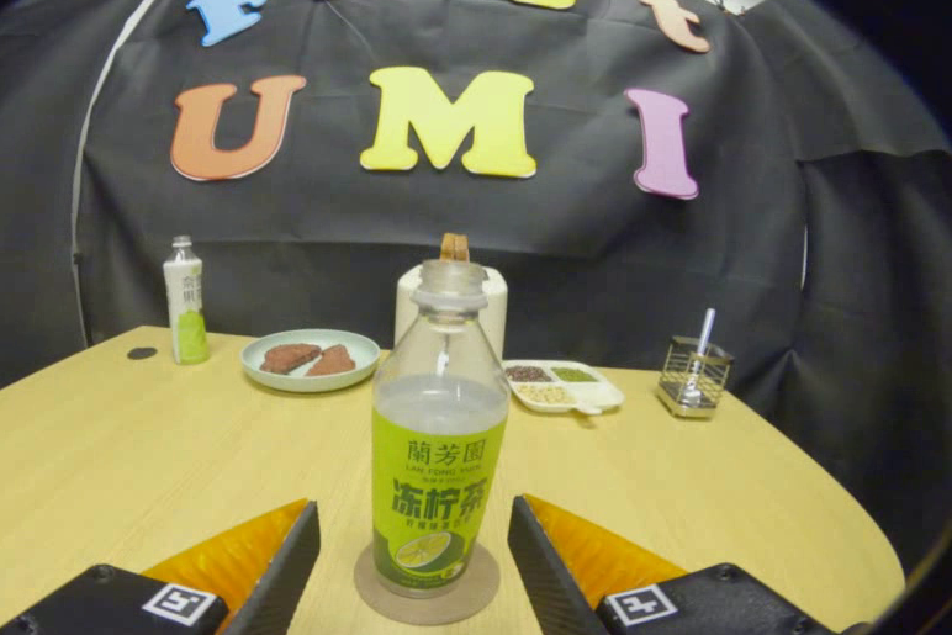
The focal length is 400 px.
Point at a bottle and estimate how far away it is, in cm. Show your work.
Location: (439, 417)
Opposite edges: (373, 429), (503, 429)
Span in the image = 503 - 373 = 130 px
Actual span ≈ 5.2 cm
Depth = focal length × actual span / span in the image = 400 × 5.2 / 130 = 16.0 cm
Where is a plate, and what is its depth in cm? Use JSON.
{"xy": [363, 349], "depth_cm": 58.6}
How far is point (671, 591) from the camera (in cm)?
6.1
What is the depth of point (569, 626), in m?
0.07
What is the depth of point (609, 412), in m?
0.46
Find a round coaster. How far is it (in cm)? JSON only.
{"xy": [417, 610], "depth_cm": 17.4}
